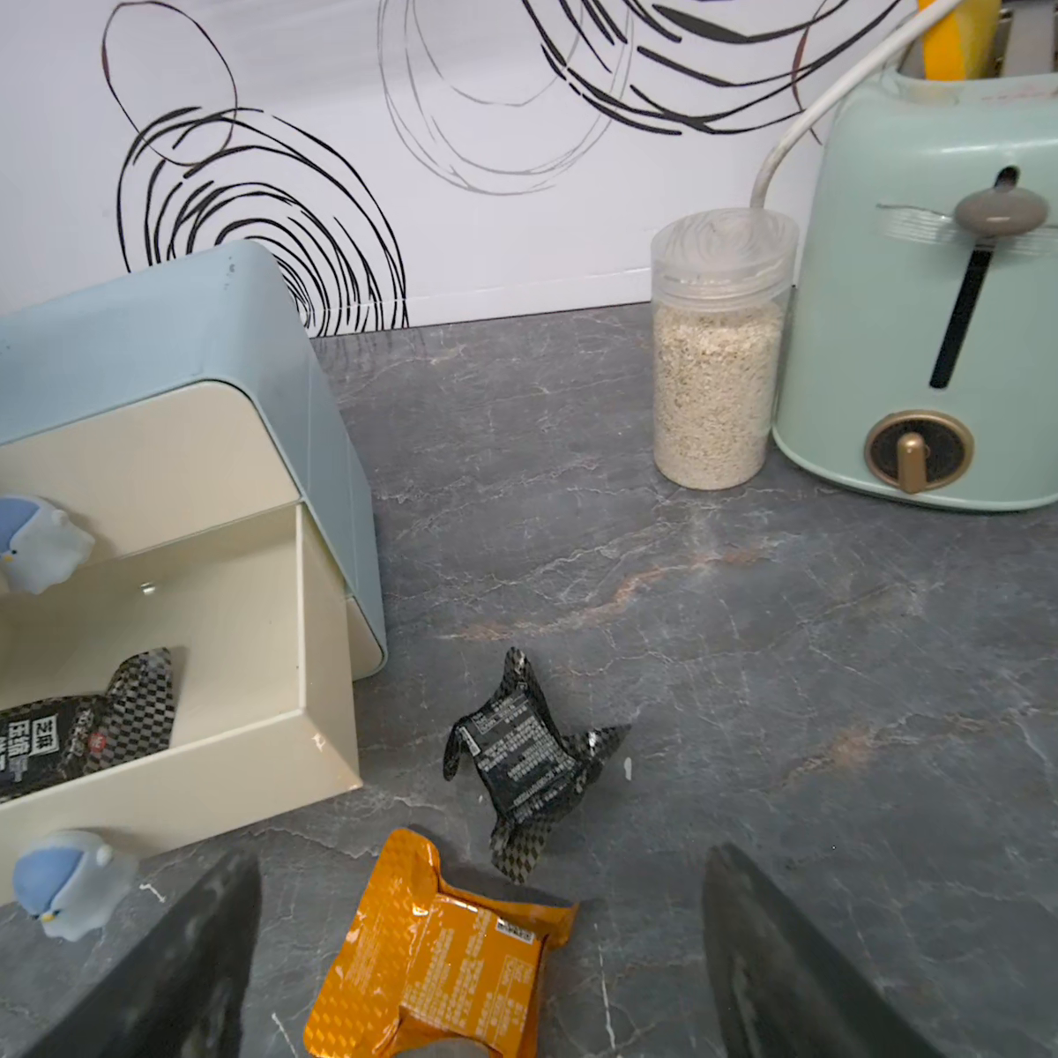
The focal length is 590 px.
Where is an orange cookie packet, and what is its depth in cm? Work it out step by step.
Pixel: (433, 975)
Endpoints: (345, 936), (537, 1020)
Apparent size = sqrt((537 - 345)^2 + (1020 - 936)^2) = 210 px
Physical size ≈ 7.5 cm
Depth = focal length * physical size / apparent size = 590 * 7.5 / 210 = 21.1 cm
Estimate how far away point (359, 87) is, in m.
0.501
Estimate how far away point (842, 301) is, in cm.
25.3
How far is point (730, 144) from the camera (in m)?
0.474
